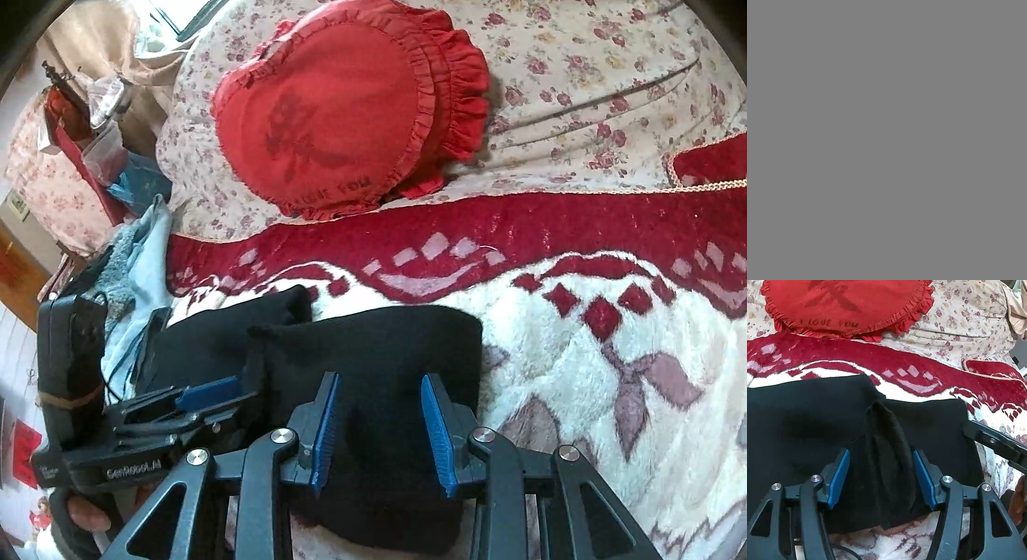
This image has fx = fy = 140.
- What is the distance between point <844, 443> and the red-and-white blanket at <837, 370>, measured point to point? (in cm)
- roughly 11.3 centimeters
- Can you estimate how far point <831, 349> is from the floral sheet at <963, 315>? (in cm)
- roughly 50.4 centimeters
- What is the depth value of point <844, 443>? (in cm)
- roughly 12.1 centimeters
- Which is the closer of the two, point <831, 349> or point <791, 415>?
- point <791, 415>
